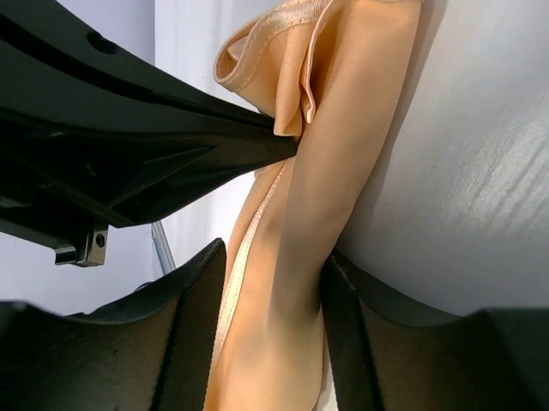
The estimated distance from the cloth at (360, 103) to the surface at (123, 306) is 0.084 metres.
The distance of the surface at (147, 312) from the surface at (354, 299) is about 0.049 metres.
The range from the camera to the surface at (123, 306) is 0.075 metres.
